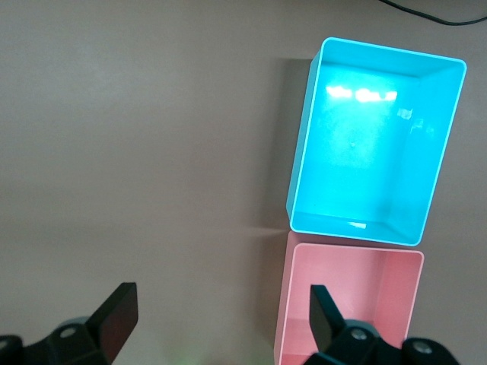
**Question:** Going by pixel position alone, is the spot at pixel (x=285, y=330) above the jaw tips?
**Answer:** No

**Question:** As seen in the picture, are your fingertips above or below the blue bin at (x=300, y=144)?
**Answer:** Below

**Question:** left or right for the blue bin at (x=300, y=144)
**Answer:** Right

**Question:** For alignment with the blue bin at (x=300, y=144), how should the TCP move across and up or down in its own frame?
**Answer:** 11.0 centimetres right, 8.6 centimetres up

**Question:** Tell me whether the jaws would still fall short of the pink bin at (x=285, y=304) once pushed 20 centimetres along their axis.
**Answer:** Yes

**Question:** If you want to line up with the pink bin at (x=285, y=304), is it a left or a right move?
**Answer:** Right

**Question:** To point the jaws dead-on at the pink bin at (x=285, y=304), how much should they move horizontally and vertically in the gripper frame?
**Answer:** 9.1 centimetres right, 21.6 centimetres down

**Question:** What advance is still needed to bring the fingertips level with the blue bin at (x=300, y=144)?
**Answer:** 35.7 centimetres

